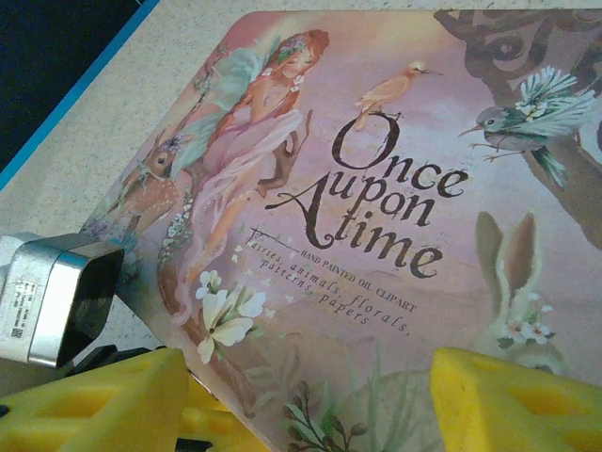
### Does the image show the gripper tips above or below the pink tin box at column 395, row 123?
below

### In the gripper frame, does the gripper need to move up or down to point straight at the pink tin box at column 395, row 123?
up

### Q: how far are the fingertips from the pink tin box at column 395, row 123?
roughly 3.7 inches

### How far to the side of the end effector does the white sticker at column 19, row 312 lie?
left 4.0 inches

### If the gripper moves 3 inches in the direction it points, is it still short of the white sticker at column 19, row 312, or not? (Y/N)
N

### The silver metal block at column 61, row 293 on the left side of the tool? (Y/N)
Y

